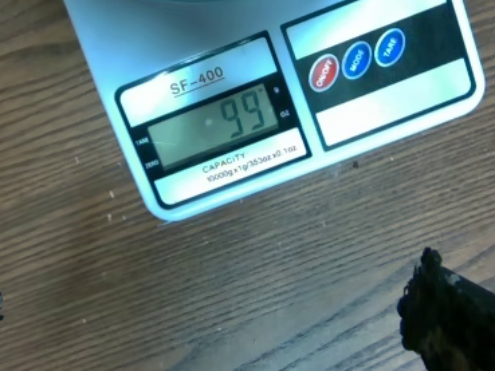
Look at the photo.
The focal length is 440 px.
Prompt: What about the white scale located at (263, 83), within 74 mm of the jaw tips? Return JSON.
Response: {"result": false}

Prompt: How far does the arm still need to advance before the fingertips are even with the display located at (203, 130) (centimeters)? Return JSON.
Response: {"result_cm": 9.3}

